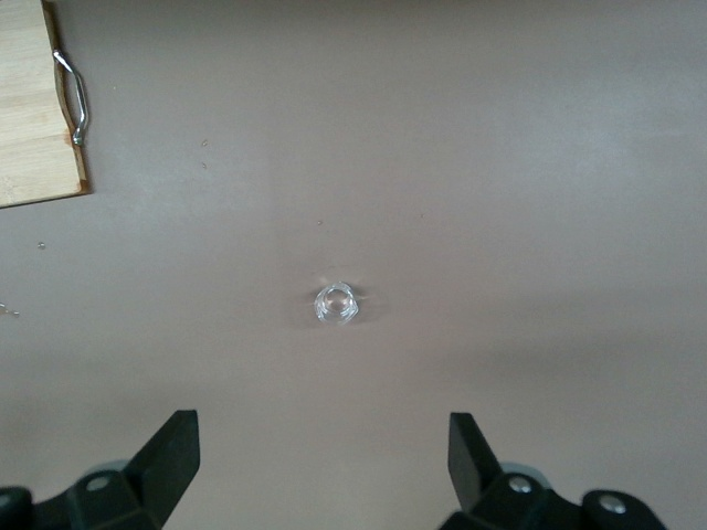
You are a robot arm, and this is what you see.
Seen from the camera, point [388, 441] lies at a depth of 585 mm.
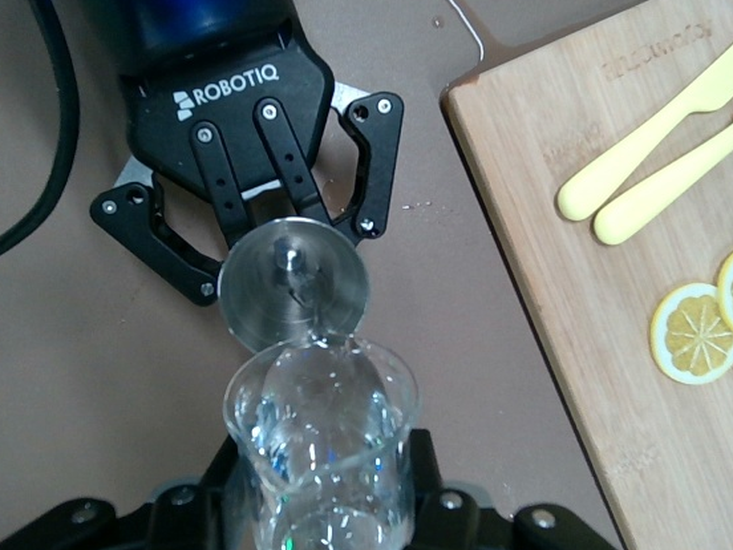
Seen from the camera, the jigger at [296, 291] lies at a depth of 161 mm.
